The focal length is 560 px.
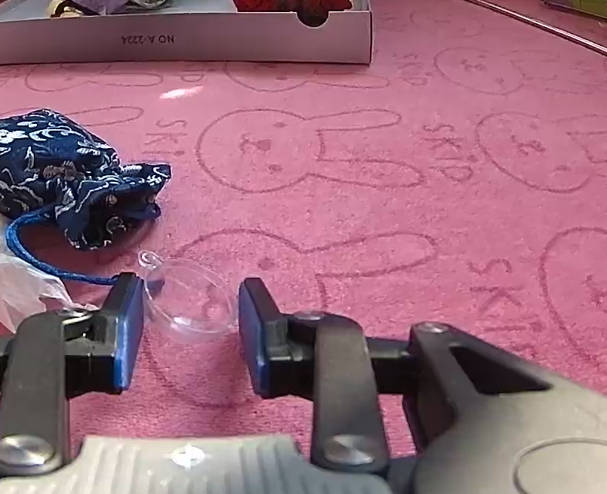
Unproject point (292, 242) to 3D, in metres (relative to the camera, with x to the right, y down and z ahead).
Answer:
(-0.004, -0.002, 0.210)

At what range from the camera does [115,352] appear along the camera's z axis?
92 millimetres

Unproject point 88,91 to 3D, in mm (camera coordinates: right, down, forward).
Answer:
(-130, -94, 315)

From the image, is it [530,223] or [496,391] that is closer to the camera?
[496,391]

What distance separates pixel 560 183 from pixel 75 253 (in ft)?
0.69

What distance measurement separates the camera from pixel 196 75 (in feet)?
1.09

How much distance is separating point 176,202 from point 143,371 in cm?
8.7

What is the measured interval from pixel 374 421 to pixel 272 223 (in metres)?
0.15

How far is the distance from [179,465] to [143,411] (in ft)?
0.33

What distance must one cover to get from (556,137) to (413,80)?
98 millimetres

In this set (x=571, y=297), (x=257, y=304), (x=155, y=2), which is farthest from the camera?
(x=155, y=2)

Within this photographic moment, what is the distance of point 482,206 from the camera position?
22.7 cm

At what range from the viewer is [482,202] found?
22.9cm

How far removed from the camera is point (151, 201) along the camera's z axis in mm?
212

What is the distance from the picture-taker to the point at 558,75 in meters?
0.34

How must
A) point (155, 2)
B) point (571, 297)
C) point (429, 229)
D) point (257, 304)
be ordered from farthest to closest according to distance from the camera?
1. point (155, 2)
2. point (429, 229)
3. point (571, 297)
4. point (257, 304)

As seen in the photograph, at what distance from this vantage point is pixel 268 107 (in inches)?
11.71

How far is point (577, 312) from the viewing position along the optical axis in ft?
0.59

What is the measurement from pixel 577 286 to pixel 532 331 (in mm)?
31

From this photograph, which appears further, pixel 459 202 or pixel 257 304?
pixel 459 202

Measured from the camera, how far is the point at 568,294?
18.6 cm

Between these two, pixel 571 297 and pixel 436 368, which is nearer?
pixel 436 368

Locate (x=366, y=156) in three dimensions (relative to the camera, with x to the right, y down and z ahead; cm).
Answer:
(3.0, -4.1, 25.9)
